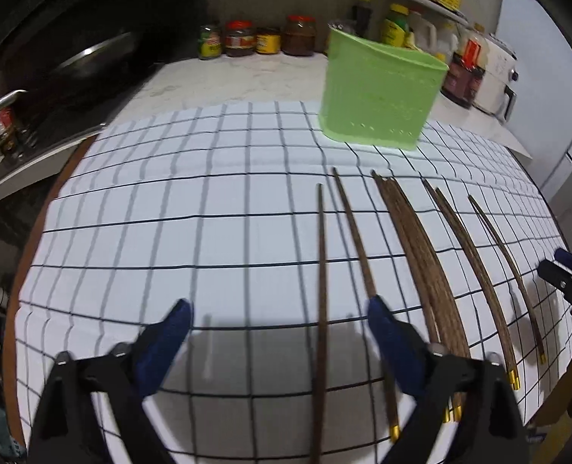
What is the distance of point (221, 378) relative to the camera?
0.125 m

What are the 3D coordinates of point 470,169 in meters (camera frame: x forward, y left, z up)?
(0.274, -0.290, 0.100)

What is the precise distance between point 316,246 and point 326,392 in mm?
111

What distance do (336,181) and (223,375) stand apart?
0.197 meters

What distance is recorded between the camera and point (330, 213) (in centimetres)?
20.5

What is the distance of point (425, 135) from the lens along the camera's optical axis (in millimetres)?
314

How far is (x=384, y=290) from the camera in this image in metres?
0.167

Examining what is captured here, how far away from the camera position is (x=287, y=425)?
11.0cm

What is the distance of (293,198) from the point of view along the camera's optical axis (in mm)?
212

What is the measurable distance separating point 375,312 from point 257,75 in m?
0.499

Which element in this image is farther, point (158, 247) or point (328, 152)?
point (328, 152)

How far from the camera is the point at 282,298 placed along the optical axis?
0.161 metres

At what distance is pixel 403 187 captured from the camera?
23.2cm

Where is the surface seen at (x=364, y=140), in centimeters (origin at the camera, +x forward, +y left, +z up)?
(27.1, -10.1, 11.8)

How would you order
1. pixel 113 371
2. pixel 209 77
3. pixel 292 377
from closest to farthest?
pixel 113 371, pixel 292 377, pixel 209 77

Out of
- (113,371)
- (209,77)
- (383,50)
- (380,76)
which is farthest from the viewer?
(209,77)

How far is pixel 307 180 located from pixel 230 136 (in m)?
0.118

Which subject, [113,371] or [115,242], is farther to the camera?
[115,242]

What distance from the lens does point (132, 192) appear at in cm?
20.8

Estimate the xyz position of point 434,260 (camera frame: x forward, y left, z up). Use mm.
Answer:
(181, -136, -25)

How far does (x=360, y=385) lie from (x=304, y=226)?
132 mm

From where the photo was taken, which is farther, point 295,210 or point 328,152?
point 328,152

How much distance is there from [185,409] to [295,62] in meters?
0.685
